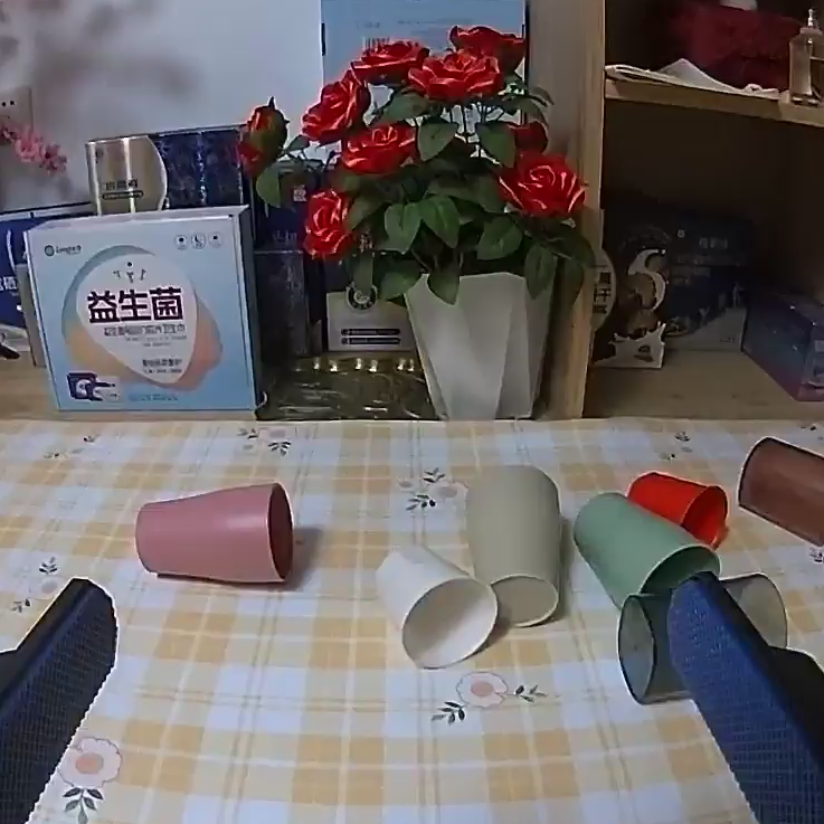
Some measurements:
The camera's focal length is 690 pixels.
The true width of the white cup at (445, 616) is 3.3 inches.
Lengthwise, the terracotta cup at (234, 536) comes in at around 4.5 inches.
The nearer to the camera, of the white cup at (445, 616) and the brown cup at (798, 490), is the white cup.
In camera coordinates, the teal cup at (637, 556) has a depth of 16.3 inches.
